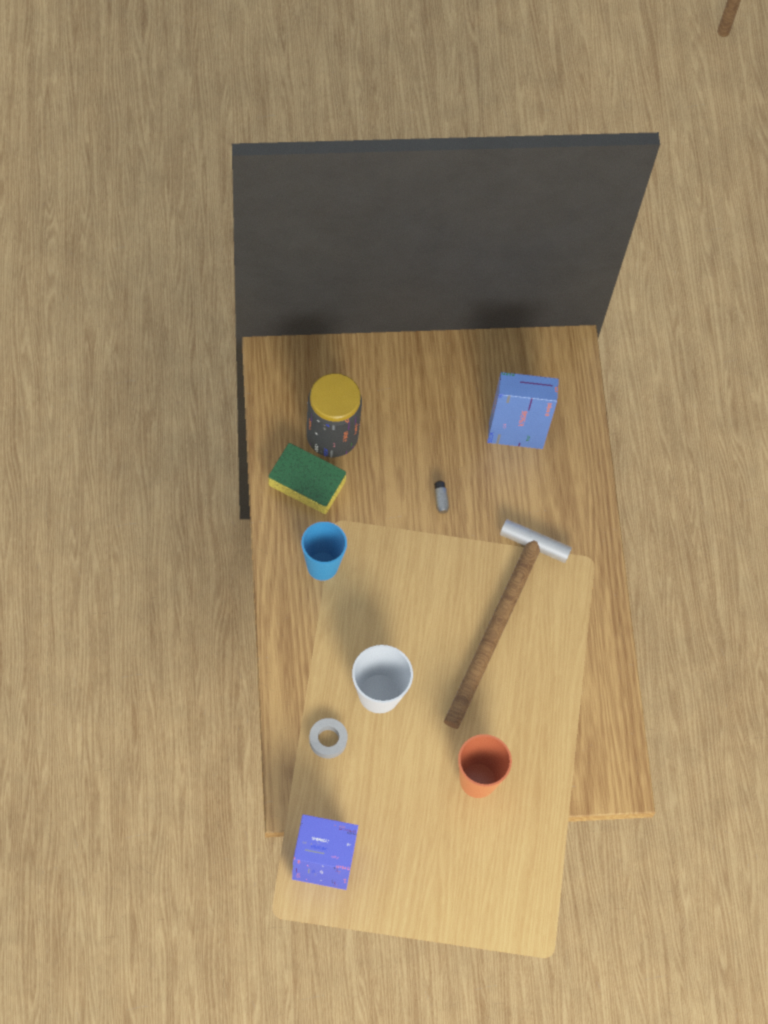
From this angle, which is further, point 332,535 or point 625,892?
point 625,892

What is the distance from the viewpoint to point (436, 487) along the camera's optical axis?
3.244 m

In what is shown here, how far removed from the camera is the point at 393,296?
325.7 cm

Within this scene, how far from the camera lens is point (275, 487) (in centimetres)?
323.8

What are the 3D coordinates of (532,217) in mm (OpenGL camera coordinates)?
(219, 434, -3065)

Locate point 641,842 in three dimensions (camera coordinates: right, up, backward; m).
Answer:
(0.475, -0.609, -3.831)

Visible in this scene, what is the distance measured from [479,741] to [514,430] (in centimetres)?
52.1

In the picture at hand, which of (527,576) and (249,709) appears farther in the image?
(249,709)

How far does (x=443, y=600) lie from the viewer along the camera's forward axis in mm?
3187

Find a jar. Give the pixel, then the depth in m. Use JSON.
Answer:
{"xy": [333, 415], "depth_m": 3.143}

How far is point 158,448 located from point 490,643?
117.3 cm

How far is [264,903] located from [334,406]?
1.061 metres

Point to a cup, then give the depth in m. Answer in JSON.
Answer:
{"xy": [323, 549], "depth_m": 3.195}

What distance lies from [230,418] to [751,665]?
112.6 centimetres

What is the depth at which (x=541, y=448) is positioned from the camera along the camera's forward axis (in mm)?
3296

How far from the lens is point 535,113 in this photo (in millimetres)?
4447

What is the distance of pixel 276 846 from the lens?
3.790m

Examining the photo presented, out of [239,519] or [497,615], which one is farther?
[239,519]

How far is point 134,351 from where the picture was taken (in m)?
4.170
